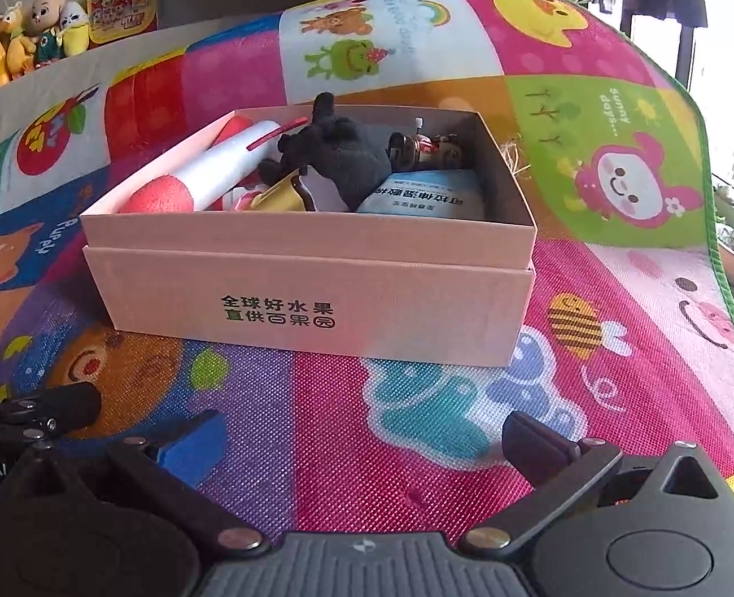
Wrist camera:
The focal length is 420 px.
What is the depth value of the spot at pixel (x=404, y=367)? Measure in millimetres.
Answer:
183 mm
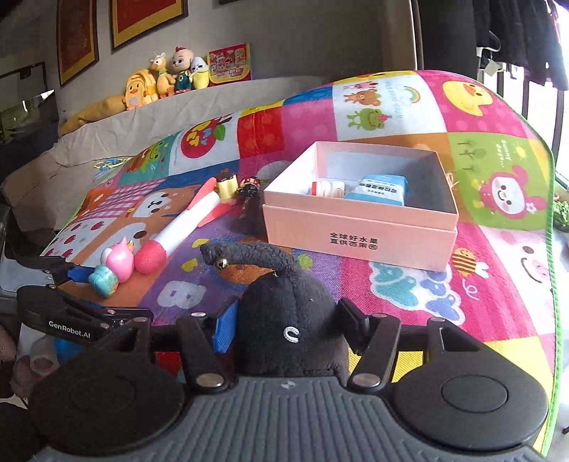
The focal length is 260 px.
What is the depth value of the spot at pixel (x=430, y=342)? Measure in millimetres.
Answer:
72 mm
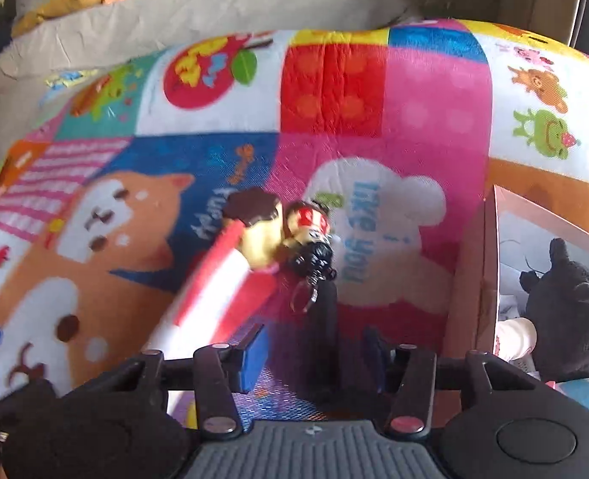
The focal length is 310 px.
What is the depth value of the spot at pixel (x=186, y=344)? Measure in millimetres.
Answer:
156 mm
